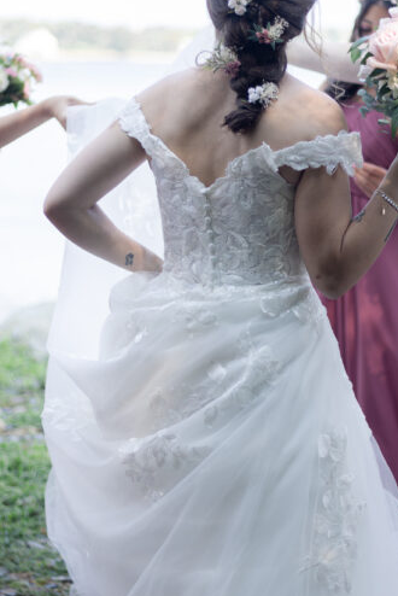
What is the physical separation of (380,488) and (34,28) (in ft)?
50.5

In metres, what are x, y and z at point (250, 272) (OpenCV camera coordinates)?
(0.13, -0.06, 3.01)

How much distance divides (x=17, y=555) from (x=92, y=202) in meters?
2.48

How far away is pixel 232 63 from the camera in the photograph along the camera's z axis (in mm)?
2881

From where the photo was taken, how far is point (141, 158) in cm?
309

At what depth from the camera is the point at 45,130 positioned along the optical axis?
952 inches

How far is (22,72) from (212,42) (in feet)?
4.44

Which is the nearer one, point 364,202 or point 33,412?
point 364,202

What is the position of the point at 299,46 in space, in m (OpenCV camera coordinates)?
(0.39, -0.98, 4.73)

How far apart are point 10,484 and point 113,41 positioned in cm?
1327

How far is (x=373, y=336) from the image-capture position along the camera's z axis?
4.66 meters

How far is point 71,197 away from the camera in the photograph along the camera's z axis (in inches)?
126

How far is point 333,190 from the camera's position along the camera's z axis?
2.85 meters

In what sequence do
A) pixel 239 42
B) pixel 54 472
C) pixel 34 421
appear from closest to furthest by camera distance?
1. pixel 239 42
2. pixel 54 472
3. pixel 34 421

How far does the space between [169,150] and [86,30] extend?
16.0 meters

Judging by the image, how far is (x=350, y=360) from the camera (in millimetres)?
4667

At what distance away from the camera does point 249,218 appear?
9.66 feet

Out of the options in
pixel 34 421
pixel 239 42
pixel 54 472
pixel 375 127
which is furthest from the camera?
pixel 34 421

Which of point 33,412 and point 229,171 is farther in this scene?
point 33,412

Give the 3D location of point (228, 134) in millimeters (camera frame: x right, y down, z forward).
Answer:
(71, -391, 2915)

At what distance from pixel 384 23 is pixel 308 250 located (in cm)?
64

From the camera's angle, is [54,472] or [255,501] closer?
[255,501]

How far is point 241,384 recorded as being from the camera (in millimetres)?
2940
